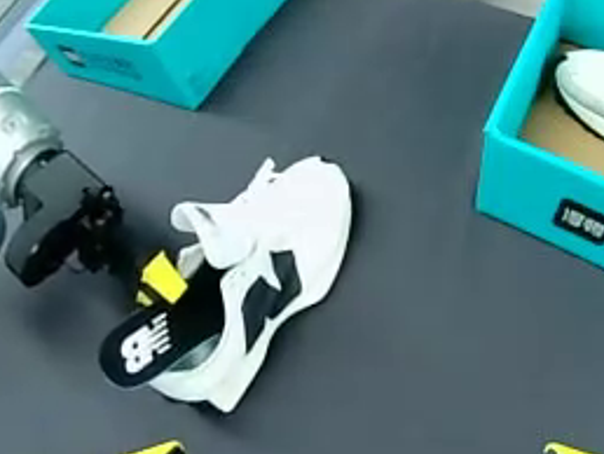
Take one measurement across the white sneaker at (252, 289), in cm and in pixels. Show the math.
Real size ≈ 25.0 cm
Edge pixels: (238, 403), (269, 159)
Size in the image = √((269 − 238)² + (403 − 159)²) = 246 px
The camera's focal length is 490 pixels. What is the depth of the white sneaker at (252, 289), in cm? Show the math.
Distance from the camera = focal length × real size ÷ size in the image = 490 × 25.0 ÷ 246 = 49.8 cm
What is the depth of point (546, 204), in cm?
43.6
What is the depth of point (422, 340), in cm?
48.3
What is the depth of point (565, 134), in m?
0.529
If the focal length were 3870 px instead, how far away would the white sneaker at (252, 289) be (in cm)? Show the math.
Distance from the camera = focal length × real size ÷ size in the image = 3870 × 25.0 ÷ 246 = 393.3 cm
